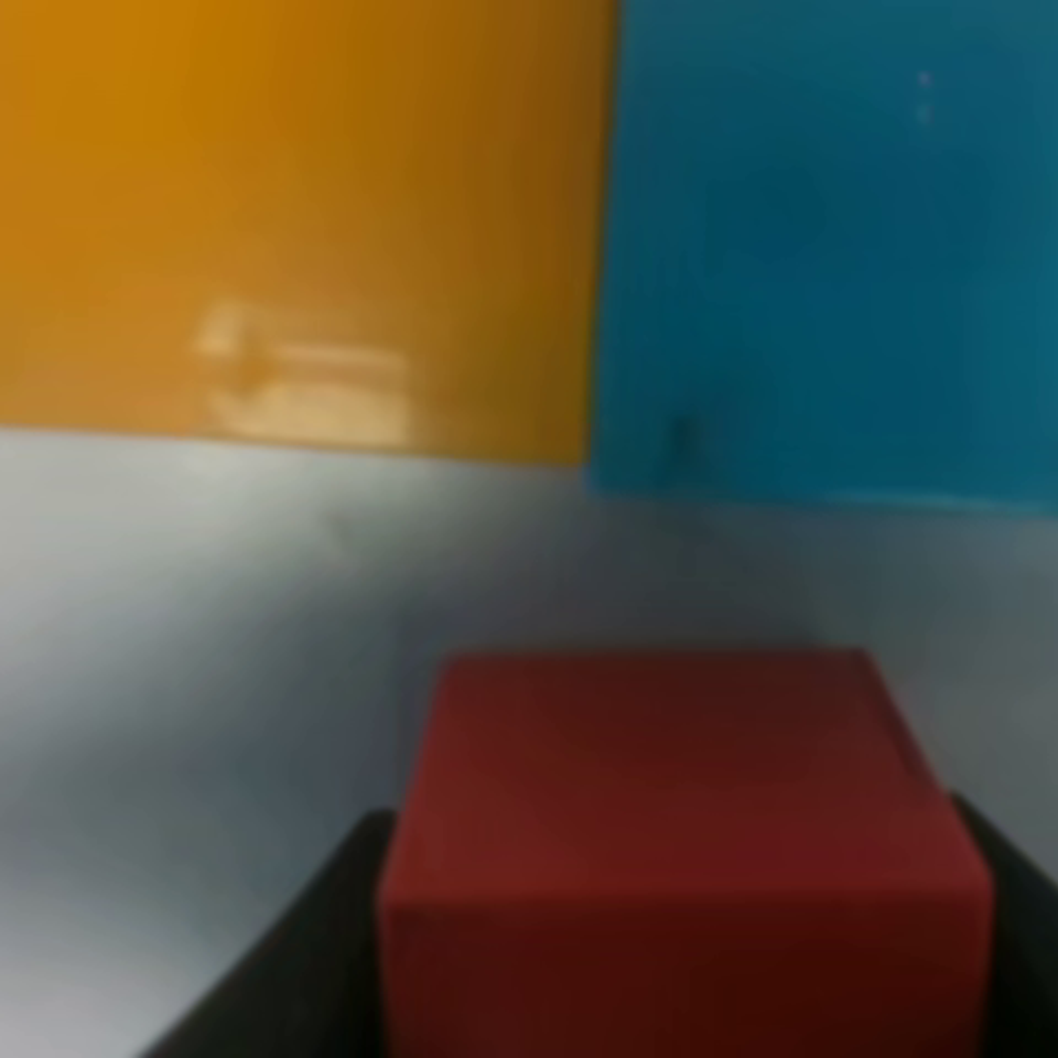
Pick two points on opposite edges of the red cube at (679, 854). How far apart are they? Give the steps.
Actual span ≈ 4.2 cm
Opposite edges: (391, 854), (975, 854)
Span in pixels = 975 − 391 = 584 px
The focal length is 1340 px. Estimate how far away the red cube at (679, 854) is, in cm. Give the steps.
Depth = focal length × actual span / span in pixels = 1340 × 4.2 / 584 = 9.6 cm
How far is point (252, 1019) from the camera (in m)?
0.093
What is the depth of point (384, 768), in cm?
12.6
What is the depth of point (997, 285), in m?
0.086
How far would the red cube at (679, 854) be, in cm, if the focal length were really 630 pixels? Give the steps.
Depth = focal length × actual span / span in pixels = 630 × 4.2 / 584 = 4.5 cm
